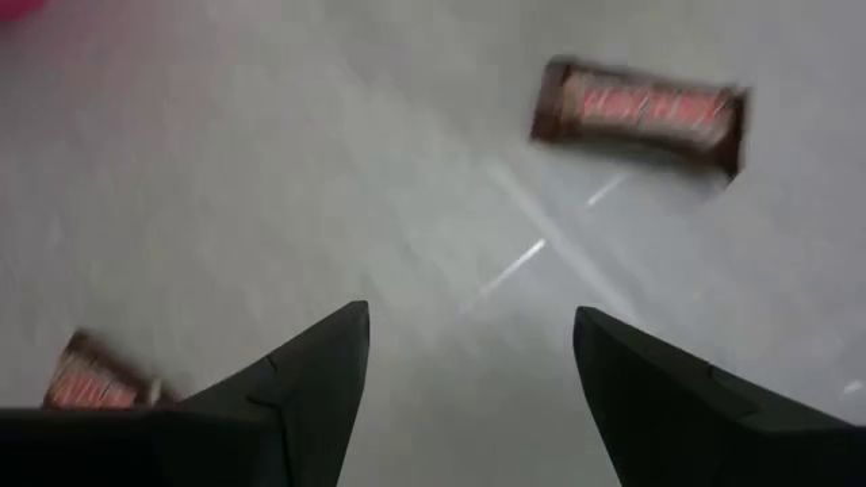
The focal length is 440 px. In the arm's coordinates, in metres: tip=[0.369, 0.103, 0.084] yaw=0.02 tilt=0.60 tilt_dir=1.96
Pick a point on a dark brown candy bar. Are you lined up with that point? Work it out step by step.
Dark brown candy bar: at (612, 103)
Going straight down, the gripper lands at: (506, 325)
Error right in the image ≈ 0.050 m
Error up in the image ≈ 0.093 m
Image right, in the arm's axes = (cos(yaw), sin(yaw)) = (cos(0.02), sin(0.02)) = (1.000, 0.020)
Image up, in the arm's axes = (-sin(yaw), cos(yaw)) = (-0.020, 1.000)
Move = error right × image right + error up × image up = 0.050 × (1.000, 0.020) + 0.093 × (-0.020, 1.000) = (0.048, 0.094) m
New position = tip + move = (0.369, 0.103) + (0.048, 0.094) = (0.417, 0.197) m
Length of the move = √(0.048² + 0.094²) = 0.106 m
Lined up (within 0.02 m)? 0.106 ≥ 0.02, so no
